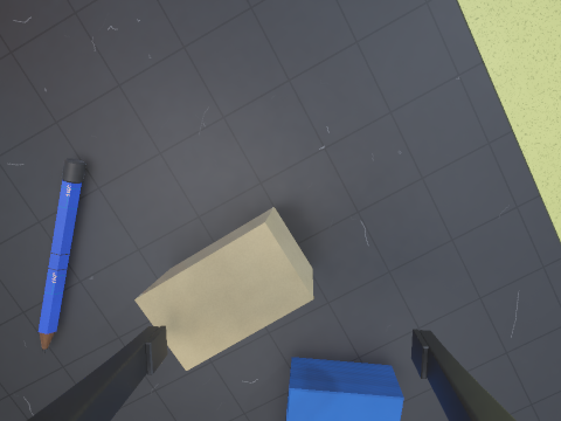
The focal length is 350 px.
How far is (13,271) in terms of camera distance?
217mm

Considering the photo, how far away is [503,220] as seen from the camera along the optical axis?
18.9 cm

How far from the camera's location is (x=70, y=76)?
0.195 metres

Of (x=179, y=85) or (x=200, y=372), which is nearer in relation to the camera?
(x=179, y=85)

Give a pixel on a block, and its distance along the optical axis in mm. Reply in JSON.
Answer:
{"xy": [229, 289], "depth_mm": 163}

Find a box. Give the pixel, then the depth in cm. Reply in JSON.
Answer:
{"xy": [343, 392], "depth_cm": 18.3}

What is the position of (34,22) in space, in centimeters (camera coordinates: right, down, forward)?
(-12.4, -9.6, 19.2)

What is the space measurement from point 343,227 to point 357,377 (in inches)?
3.34

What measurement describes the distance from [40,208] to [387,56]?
0.678 feet

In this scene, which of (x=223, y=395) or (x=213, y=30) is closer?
(x=213, y=30)

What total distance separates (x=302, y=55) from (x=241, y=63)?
32 mm

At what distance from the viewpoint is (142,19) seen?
187 millimetres

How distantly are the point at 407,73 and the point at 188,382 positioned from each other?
219 millimetres

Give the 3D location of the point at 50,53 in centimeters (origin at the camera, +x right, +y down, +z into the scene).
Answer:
(-11.8, -8.1, 19.4)

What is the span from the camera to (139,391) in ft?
0.738

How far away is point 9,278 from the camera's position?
21.8cm

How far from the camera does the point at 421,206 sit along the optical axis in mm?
191

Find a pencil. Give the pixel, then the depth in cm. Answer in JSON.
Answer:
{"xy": [61, 248], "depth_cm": 20.3}

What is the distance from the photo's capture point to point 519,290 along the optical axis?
0.640ft
